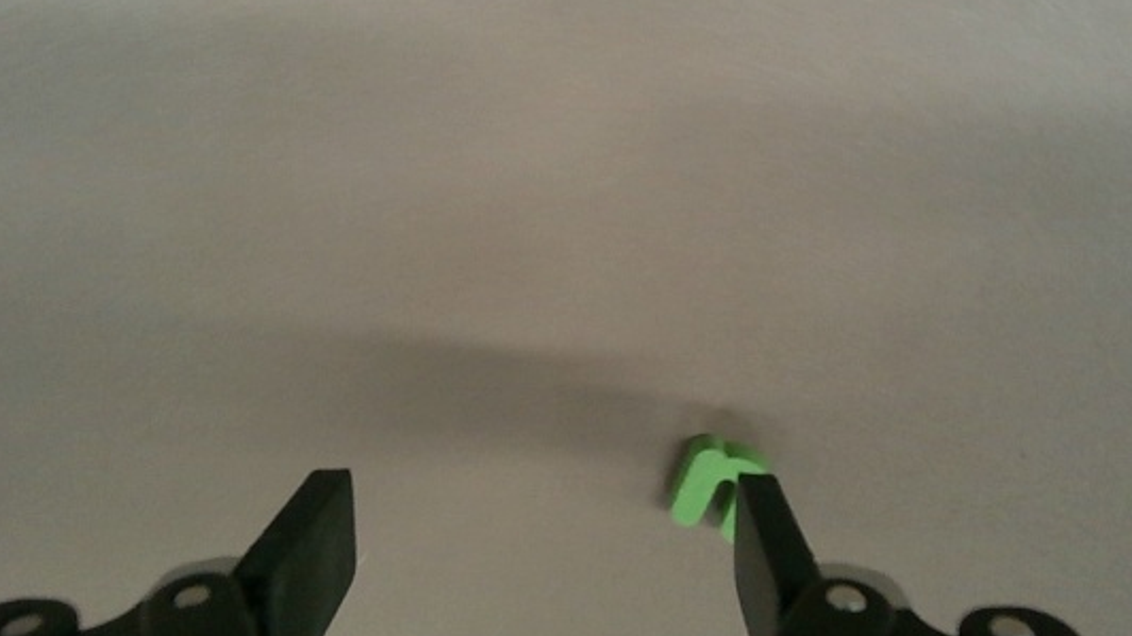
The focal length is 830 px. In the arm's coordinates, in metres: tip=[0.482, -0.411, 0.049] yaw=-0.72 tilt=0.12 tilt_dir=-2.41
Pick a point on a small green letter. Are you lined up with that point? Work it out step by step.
Small green letter: at (707, 477)
Spot straight below the gripper: (558, 413)
Offset right in the picture ≈ 0.039 m
Offset up in the picture ≈ -0.015 m
Picture right, in the arm's axes = (cos(yaw), sin(yaw)) = (cos(-0.72), sin(-0.72)) = (0.752, -0.659)
Picture up, in the arm's axes = (-sin(yaw), cos(yaw)) = (0.659, 0.752)
Move = offset right × picture right + offset up × picture up = 0.039 × (0.752, -0.659) + (-0.015) × (0.659, 0.752) = (0.019, -0.037) m
Target = tip + move = (0.482, -0.411) + (0.019, -0.037) = (0.501, -0.448) m
Length of the move = √(0.019² + (-0.037)²) = 0.042 m
Lined up (within 0.02 m)? 0.042 ≥ 0.02, so no
